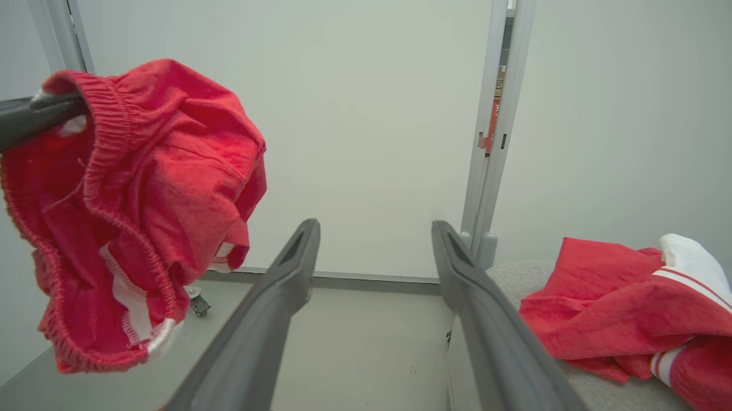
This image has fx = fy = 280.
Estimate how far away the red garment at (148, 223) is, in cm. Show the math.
Real size ~ 15.5 cm
Edges: (111, 77), (176, 331)
Apparent size = sqrt((176 - 111)**2 + (331 - 77)**2) = 262 px
Distance = focal length * real size / apparent size = 280 * 15.5 / 262 = 16.6 cm
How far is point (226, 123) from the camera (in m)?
0.19
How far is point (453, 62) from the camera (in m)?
0.60
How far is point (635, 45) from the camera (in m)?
0.55
